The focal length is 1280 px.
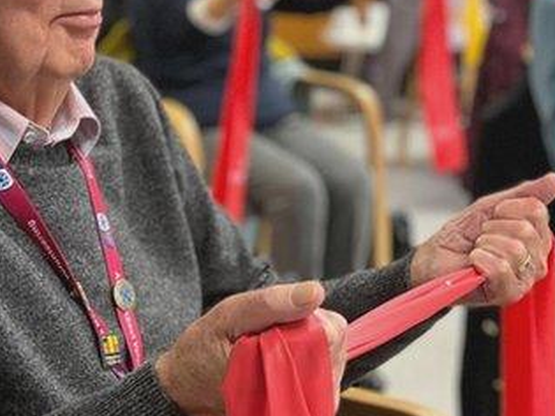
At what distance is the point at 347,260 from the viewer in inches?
122

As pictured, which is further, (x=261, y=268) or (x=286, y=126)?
(x=286, y=126)

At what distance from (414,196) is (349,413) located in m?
3.46

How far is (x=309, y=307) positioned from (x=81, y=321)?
14.3 inches

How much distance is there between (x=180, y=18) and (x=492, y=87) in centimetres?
76

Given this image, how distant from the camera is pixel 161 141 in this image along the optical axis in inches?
54.7

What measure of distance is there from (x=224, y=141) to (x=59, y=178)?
167cm

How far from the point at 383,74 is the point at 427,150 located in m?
0.85

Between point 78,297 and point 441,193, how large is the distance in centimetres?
381

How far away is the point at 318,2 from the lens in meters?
3.52

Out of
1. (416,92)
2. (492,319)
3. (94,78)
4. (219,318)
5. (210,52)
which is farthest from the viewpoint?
(416,92)

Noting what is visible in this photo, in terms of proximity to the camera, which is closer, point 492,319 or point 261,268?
point 261,268

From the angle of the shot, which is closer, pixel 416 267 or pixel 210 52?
pixel 416 267

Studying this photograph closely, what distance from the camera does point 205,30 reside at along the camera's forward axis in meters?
3.09

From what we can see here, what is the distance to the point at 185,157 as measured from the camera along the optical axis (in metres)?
1.44

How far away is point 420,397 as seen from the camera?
3058mm

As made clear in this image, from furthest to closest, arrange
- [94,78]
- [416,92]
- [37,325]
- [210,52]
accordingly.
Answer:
[416,92]
[210,52]
[94,78]
[37,325]

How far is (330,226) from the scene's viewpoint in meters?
3.10

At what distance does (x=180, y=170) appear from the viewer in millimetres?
1416

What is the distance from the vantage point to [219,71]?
313 cm

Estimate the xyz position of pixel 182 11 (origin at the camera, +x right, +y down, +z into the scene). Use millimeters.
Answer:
(-220, -464, 3091)

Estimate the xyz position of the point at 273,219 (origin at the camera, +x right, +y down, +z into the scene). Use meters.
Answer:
(-0.01, 0.03, 2.94)

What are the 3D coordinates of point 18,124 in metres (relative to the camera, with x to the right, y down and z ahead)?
(-0.23, -0.08, 1.21)
